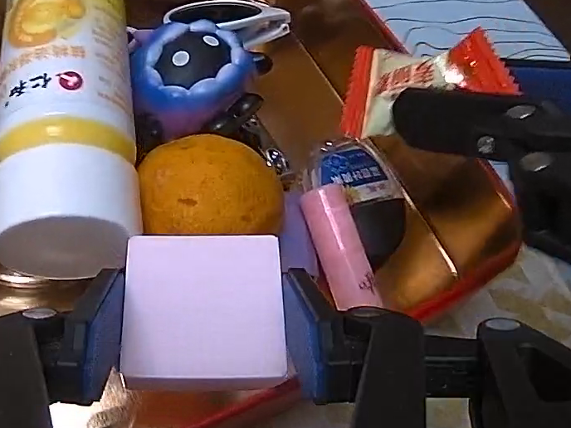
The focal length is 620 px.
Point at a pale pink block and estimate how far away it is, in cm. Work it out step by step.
Location: (205, 313)
Edge pixels: (204, 235), (204, 390)
Size in the image = 390 - 235 = 155 px
Real size ≈ 3.7 cm
Distance from the camera = focal length · real size / size in the image = 620 · 3.7 / 155 = 14.8 cm
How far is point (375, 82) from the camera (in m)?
0.19
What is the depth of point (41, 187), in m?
0.16
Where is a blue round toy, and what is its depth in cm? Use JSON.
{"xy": [188, 77], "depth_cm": 22.2}
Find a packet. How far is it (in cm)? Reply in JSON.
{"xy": [425, 76], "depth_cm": 17.5}
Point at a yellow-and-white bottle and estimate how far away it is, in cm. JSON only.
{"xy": [61, 114], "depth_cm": 17.6}
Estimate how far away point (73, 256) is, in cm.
17.7
